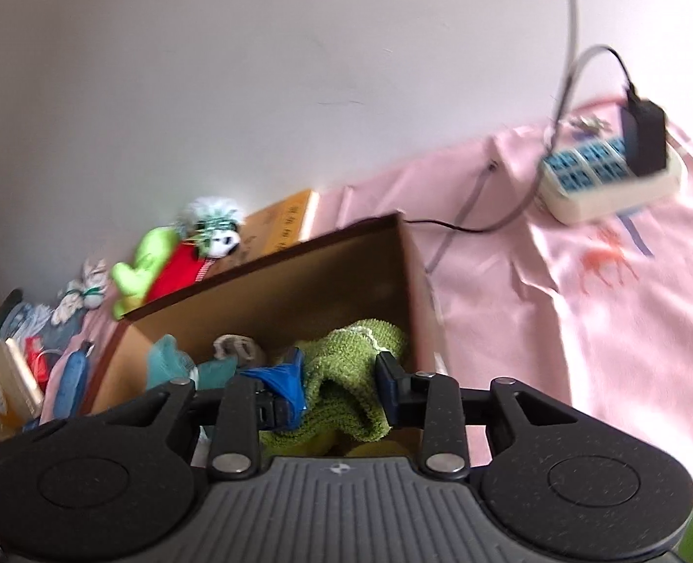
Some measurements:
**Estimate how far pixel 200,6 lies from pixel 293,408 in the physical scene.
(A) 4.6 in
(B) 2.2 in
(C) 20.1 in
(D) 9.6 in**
(C) 20.1 in

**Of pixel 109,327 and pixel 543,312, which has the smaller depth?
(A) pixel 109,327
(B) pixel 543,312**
(B) pixel 543,312

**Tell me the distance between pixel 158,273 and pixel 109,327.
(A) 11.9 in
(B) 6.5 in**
(B) 6.5 in

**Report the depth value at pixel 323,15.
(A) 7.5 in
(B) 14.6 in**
(B) 14.6 in

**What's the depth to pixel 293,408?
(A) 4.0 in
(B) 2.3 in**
(A) 4.0 in

